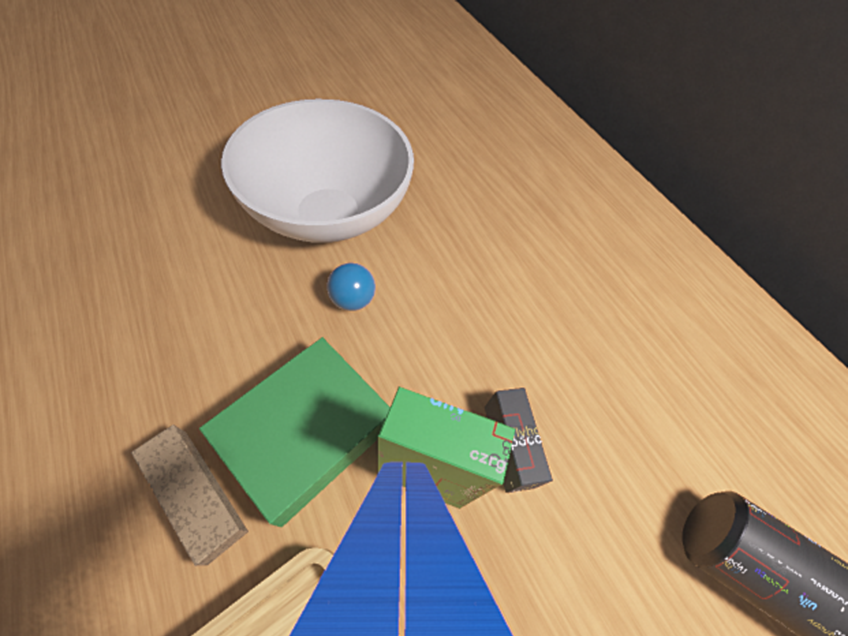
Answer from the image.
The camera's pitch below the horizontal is 59 deg.
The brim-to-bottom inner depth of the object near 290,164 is 2.5 inches.
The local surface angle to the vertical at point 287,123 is 18 deg.
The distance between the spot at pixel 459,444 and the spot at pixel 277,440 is 5.1 inches.
